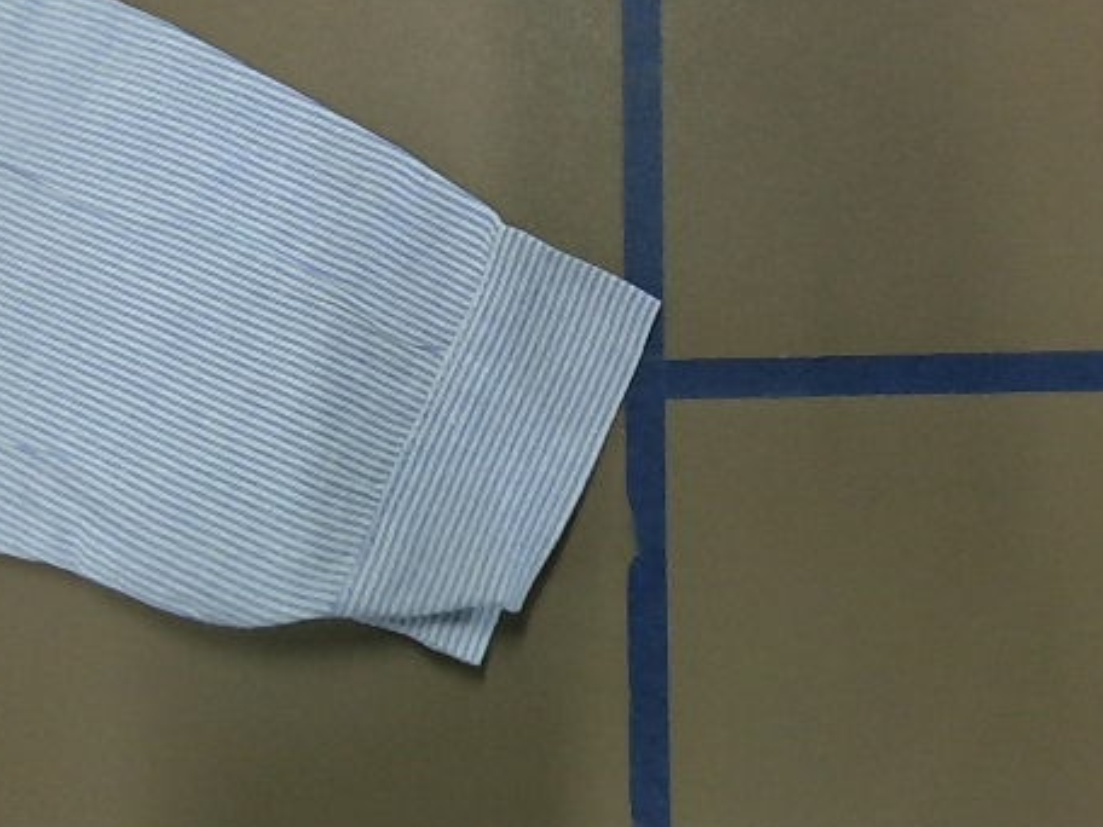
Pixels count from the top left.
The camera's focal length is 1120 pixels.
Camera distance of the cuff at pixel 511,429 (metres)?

Around 0.276 m.

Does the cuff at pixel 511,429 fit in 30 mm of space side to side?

No

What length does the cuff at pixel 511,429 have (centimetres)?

Best guess, 10.1 cm.

